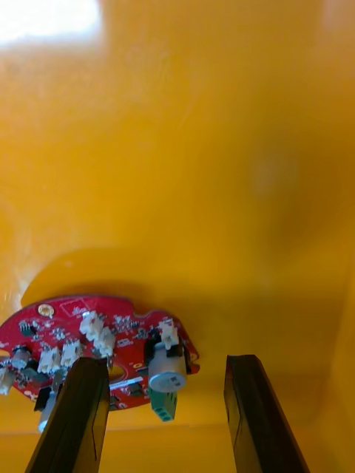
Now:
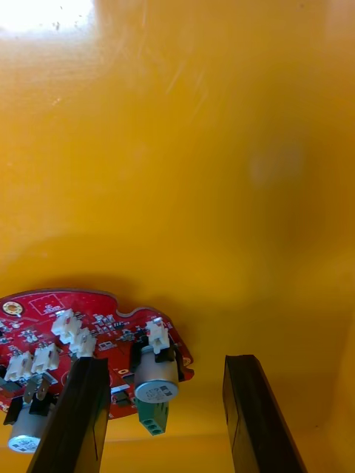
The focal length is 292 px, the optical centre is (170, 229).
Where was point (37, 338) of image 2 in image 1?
[65, 335]
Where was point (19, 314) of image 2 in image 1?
[51, 315]
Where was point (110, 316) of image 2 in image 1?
[128, 317]
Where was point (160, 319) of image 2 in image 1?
[171, 320]
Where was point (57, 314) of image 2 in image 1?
[83, 315]
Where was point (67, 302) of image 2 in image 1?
[92, 305]
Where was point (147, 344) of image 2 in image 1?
[160, 341]
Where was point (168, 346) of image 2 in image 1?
[177, 343]
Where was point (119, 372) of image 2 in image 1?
[134, 366]
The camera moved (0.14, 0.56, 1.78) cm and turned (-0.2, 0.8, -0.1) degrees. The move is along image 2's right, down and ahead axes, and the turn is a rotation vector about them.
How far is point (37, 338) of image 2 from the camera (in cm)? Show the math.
Match in image 1: (65, 335)
Lens distortion: small
Corrected for the turn = (65, 335) rotated by (0.2, -0.8, 0.1) degrees = (60, 334)
Parallax in x = 60 - 37 = 23 px
Pixels from centre = 60 - 170 = -110 px
Depth = (focal length · move right - pixels from centre · move ahead) / parallax = (292 · 0.14 - (-110) · 1.78) / 23 = (40.88 - (-195.8)) / 23 = 236.68 / 23 = 10.3 cm
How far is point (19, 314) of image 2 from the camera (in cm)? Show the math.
Match in image 1: (51, 315)
Lens distortion: small
Corrected for the turn = (51, 315) rotated by (0.2, -0.8, 0.1) degrees = (46, 314)
Parallax in x = 46 - 19 = 27 px
Pixels from centre = 46 - 170 = -124 px
Depth = (focal length · move right - pixels from centre · move ahead) / parallax = (292 · 0.14 - (-124) · 1.78) / 27 = (40.88 - (-220.72)) / 27 = 261.6 / 27 = 9.7 cm
